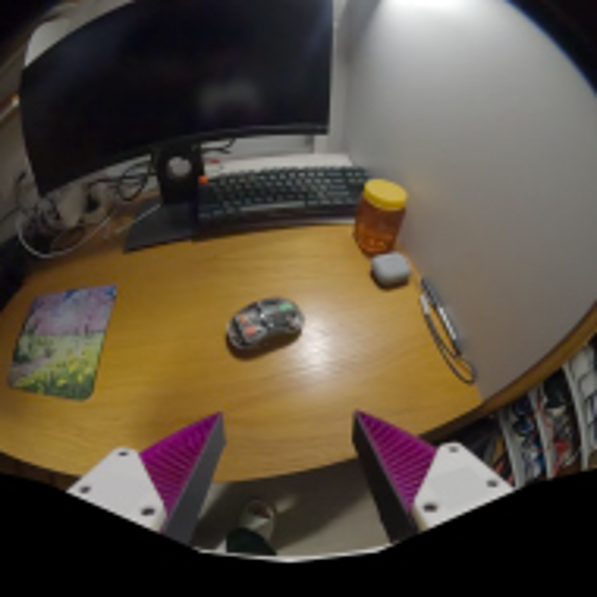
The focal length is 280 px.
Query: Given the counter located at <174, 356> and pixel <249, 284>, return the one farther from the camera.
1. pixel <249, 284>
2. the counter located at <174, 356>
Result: 1.
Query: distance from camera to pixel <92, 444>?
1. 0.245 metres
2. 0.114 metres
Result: 1.
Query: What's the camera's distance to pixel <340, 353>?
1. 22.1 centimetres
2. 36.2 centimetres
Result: 2.
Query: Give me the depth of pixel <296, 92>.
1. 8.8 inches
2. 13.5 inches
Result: 2.
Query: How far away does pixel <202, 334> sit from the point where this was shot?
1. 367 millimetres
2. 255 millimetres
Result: 1.
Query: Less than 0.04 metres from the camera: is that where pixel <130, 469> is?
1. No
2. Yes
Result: 1.
